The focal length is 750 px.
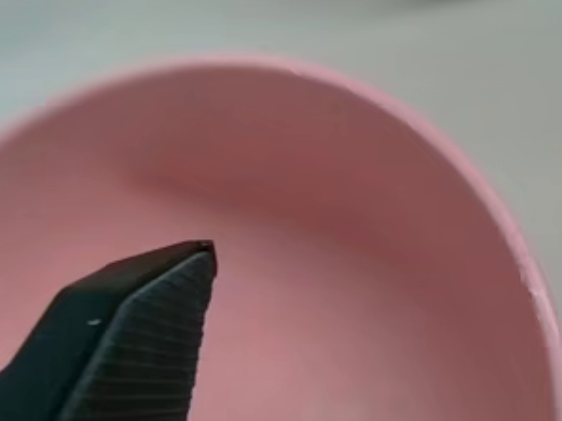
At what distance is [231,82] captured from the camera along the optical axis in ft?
0.526

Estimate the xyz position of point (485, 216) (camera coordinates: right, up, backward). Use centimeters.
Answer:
(3.9, -0.1, -13.8)

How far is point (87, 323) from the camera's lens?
75 mm

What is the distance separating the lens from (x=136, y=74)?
16.3cm

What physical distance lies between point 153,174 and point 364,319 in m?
0.058

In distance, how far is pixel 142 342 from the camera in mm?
80

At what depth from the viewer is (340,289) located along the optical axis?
0.161m

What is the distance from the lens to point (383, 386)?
0.500ft

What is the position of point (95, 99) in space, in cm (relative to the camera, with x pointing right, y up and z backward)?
(-3.8, 2.3, -16.3)

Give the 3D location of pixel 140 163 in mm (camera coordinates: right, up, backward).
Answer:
(-30, 11, -172)

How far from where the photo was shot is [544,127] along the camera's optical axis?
0.165 meters

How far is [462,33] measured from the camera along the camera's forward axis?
18.5 centimetres

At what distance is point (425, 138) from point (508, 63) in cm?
4.8

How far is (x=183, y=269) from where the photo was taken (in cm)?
9.5
